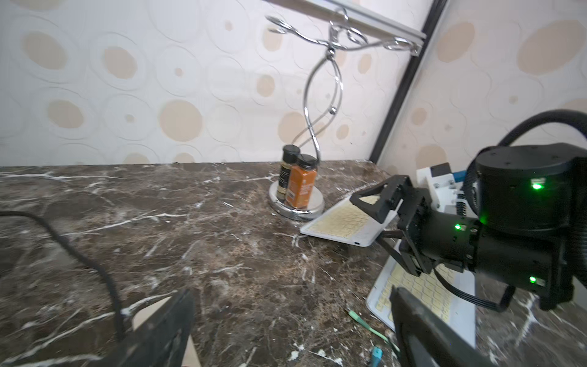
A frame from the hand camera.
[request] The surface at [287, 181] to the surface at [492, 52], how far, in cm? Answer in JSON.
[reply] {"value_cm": 67.9}
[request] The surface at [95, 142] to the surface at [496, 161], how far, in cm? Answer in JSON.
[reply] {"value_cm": 72.4}
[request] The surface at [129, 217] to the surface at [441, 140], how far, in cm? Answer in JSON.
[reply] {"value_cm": 89.8}
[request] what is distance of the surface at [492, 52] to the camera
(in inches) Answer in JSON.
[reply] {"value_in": 22.8}
